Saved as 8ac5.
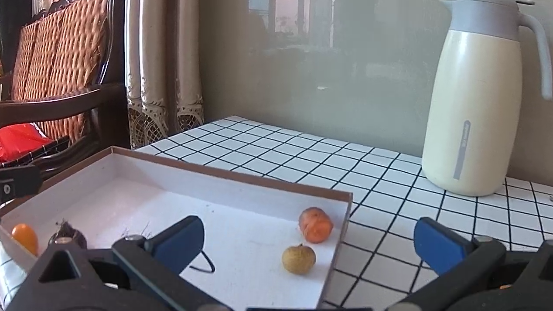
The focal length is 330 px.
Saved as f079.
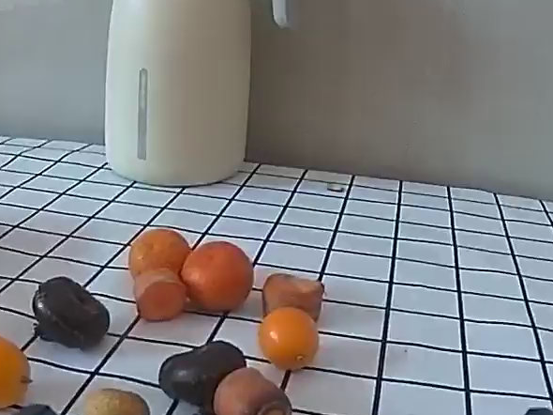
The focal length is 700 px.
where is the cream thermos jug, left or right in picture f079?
Left.

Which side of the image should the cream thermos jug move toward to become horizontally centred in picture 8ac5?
Left.

